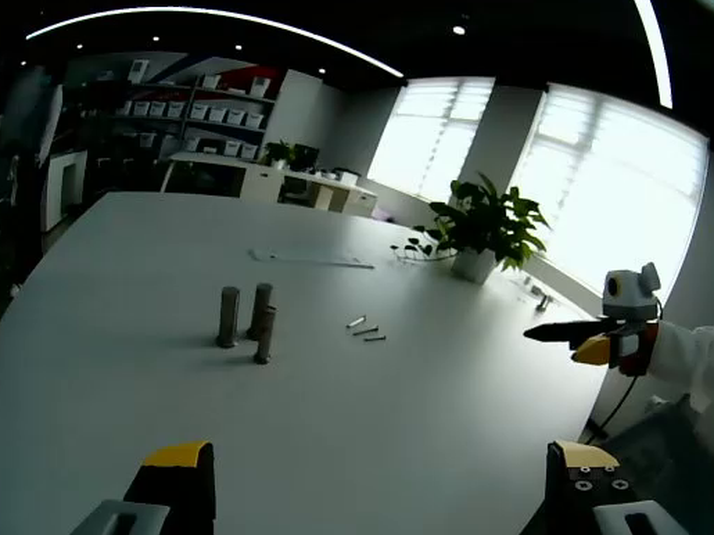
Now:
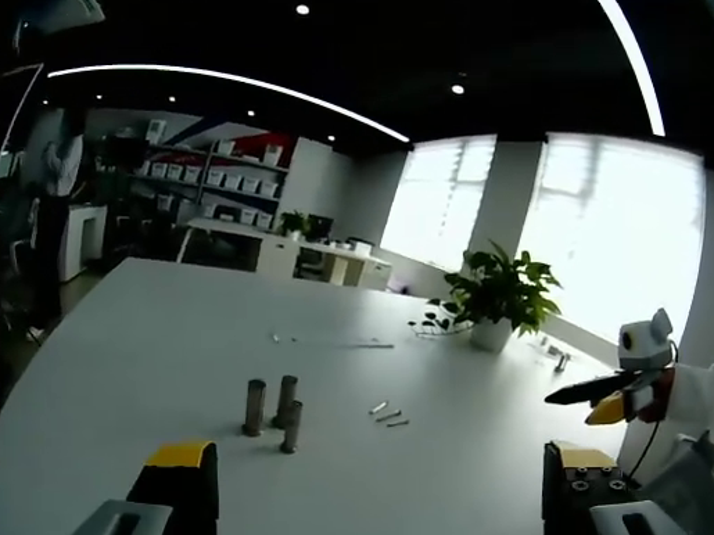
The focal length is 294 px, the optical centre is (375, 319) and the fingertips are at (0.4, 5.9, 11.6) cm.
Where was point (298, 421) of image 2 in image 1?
[271, 329]
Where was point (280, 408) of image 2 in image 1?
[254, 317]
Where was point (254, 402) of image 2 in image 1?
[228, 313]
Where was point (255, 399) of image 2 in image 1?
[229, 309]
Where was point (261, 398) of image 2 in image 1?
[235, 307]
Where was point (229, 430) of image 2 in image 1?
[202, 342]
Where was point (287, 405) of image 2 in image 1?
[261, 310]
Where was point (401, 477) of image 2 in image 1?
[375, 389]
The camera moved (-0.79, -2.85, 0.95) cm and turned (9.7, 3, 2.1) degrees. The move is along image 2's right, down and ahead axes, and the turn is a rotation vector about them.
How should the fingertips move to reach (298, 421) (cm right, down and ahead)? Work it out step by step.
Match in image 1: (271, 329)
Lens distortion: too large to triangulate
Depth ≈ 28.3 cm
Right of the camera ≈ -8.0 cm
Down from the camera ≈ 10.6 cm
From the fingertips = (right, down, depth) − fingertips = (-8.0, 10.6, 28.3) − (0.4, 5.9, 11.6) = (-8.4, 4.7, 16.7) cm
Would closing now pinch that exact spot? no
